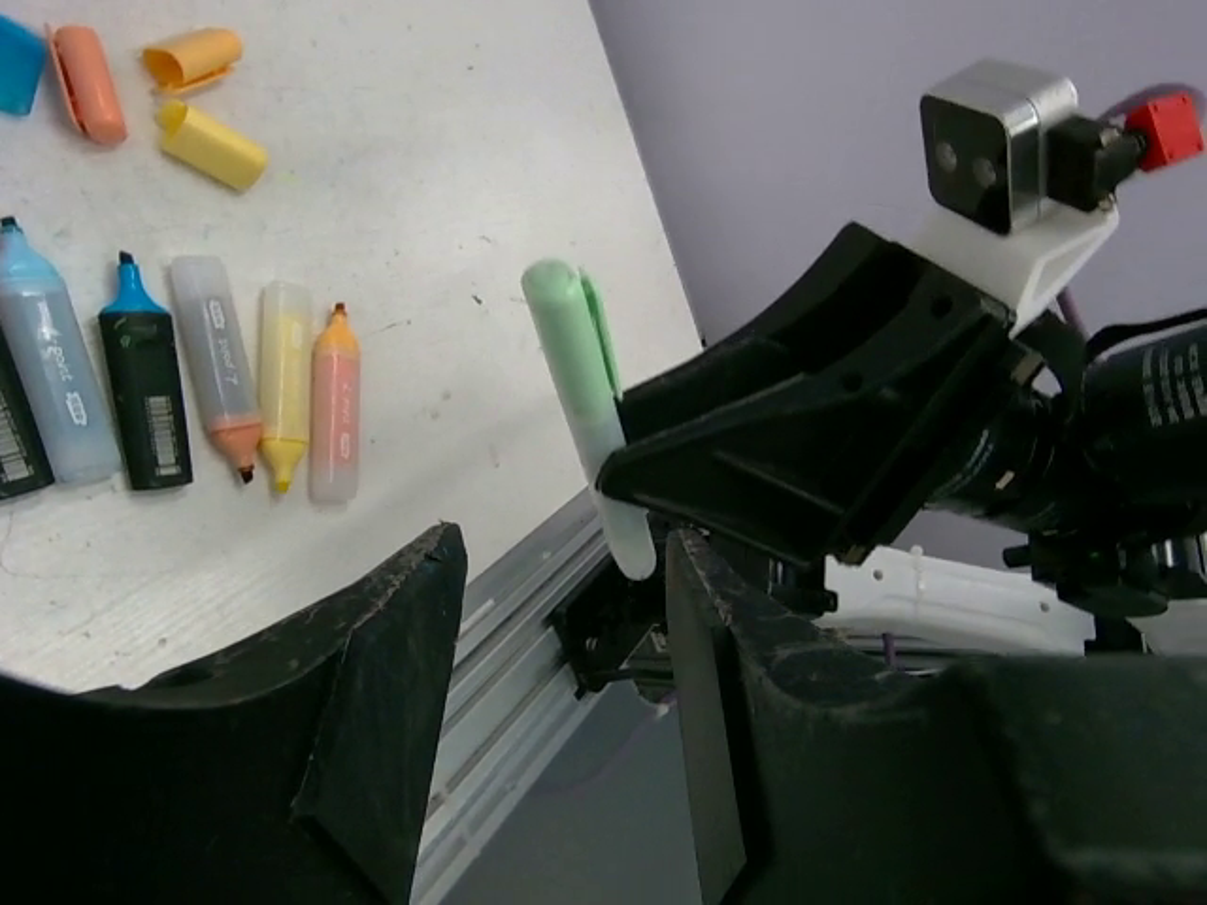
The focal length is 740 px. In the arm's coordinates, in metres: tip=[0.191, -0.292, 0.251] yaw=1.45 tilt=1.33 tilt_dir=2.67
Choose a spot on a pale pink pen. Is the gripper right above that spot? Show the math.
Pale pink pen: pixel (336, 349)
Spot straight below the gripper: (86, 596)
Gap right in the image: about 0.086 m
Gap up in the image: about 0.128 m
Image right, in the arm's axes = (cos(yaw), sin(yaw)) = (cos(1.45), sin(1.45)) = (0.121, 0.993)
Image up, in the arm's axes = (-sin(yaw), cos(yaw)) = (-0.993, 0.121)
Move = gap right * image right + gap up * image up = 0.086 * (0.121, 0.993) + 0.128 * (-0.993, 0.121) = (-0.117, 0.101) m
New position = tip + move = (0.191, -0.292) + (-0.117, 0.101) = (0.074, -0.191) m
Distance to move = sqrt((-0.117)^2 + 0.101^2) = 0.155 m
Lined up (within 0.02 m)? 0.155 >= 0.02, so no
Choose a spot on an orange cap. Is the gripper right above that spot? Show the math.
Orange cap: pixel (78, 55)
Spot straight below the gripper: (86, 596)
Gap right in the image: about -0.046 m
Gap up in the image: about 0.207 m
Image right, in the arm's axes = (cos(yaw), sin(yaw)) = (cos(1.45), sin(1.45)) = (0.121, 0.993)
Image up, in the arm's axes = (-sin(yaw), cos(yaw)) = (-0.993, 0.121)
Move = gap right * image right + gap up * image up = -0.046 * (0.121, 0.993) + 0.207 * (-0.993, 0.121) = (-0.211, -0.021) m
New position = tip + move = (0.191, -0.292) + (-0.211, -0.021) = (-0.020, -0.313) m
Distance to move = sqrt((-0.211)^2 + (-0.021)^2) = 0.212 m
Lined up (within 0.02 m)? 0.212 >= 0.02, so no
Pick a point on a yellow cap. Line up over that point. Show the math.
Yellow cap: pixel (198, 140)
Spot straight below the gripper: (86, 596)
Gap right in the image: about 0.003 m
Gap up in the image: about 0.201 m
Image right, in the arm's axes = (cos(yaw), sin(yaw)) = (cos(1.45), sin(1.45)) = (0.121, 0.993)
Image up, in the arm's axes = (-sin(yaw), cos(yaw)) = (-0.993, 0.121)
Move = gap right * image right + gap up * image up = 0.003 * (0.121, 0.993) + 0.201 * (-0.993, 0.121) = (-0.199, 0.027) m
New position = tip + move = (0.191, -0.292) + (-0.199, 0.027) = (-0.008, -0.265) m
Distance to move = sqrt((-0.199)^2 + 0.027^2) = 0.201 m
Lined up already (within 0.02 m)? 0.201 >= 0.02, so no
